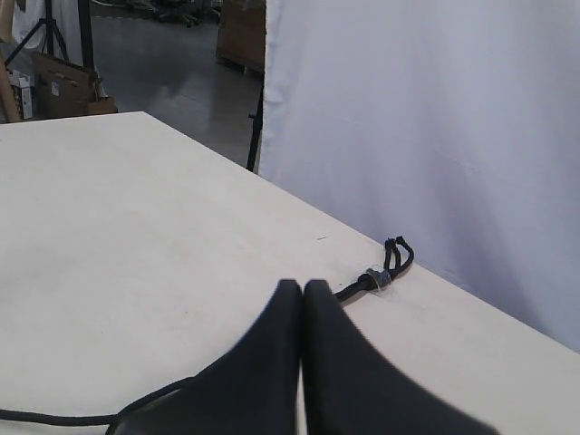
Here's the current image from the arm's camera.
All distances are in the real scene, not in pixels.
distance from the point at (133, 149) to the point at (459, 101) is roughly 64 cm
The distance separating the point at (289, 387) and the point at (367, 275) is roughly 54 cm.
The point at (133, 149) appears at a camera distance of 87 cm.
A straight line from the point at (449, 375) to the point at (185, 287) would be 31 cm long.
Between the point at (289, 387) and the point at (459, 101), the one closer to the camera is the point at (289, 387).
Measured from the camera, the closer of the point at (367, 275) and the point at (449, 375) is the point at (449, 375).
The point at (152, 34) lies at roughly 536 cm from the camera.
